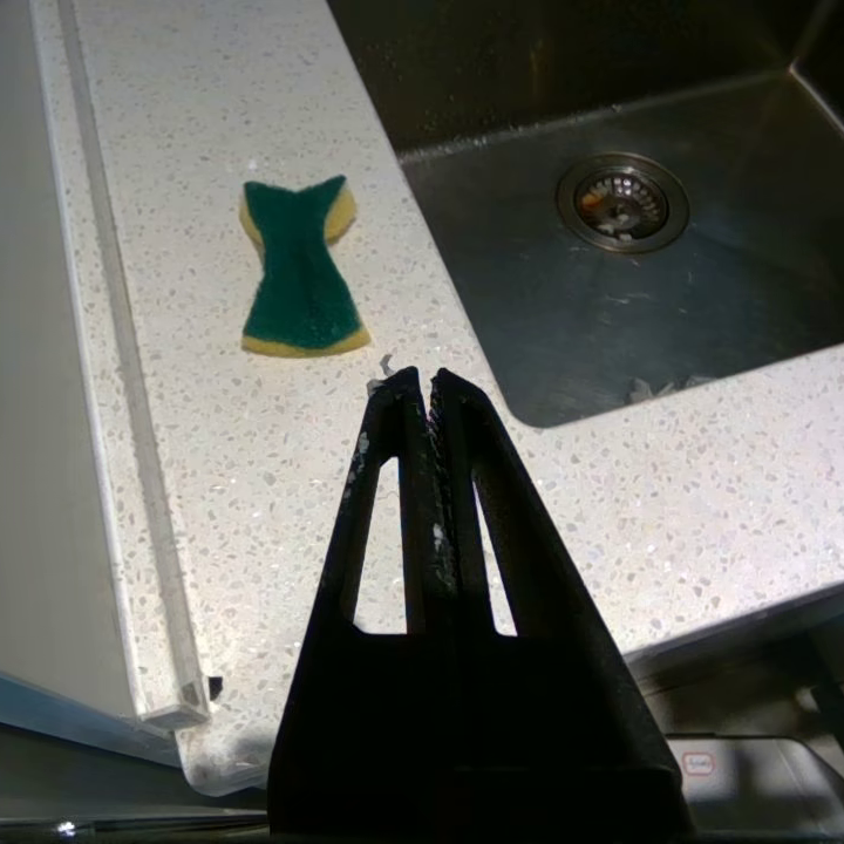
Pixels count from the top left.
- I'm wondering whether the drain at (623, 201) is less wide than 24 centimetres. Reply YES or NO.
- YES
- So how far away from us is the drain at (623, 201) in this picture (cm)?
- Maybe 66.9 centimetres.
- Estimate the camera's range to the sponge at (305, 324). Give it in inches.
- The depth is 12.6 inches.
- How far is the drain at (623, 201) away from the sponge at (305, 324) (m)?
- ~0.458 metres
